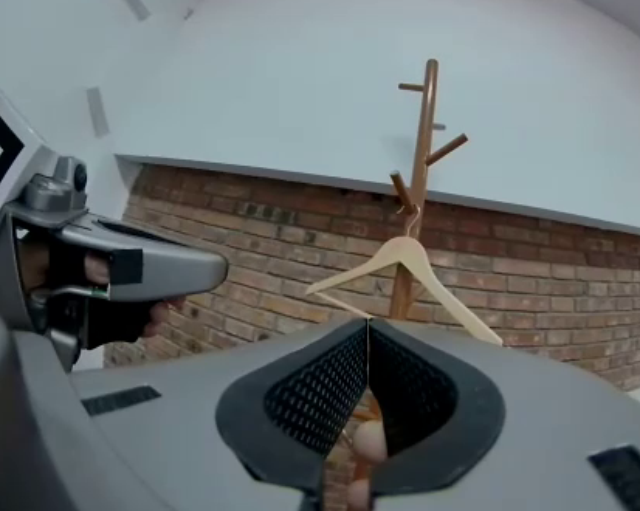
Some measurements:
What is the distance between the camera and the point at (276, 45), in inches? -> 29.9 inches
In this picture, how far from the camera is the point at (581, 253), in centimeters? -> 52.9 centimeters
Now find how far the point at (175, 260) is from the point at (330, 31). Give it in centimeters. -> 108.9 centimeters
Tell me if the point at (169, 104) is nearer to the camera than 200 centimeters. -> Yes
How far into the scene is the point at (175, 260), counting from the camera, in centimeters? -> 12.3 centimeters
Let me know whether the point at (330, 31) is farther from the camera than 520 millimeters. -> Yes
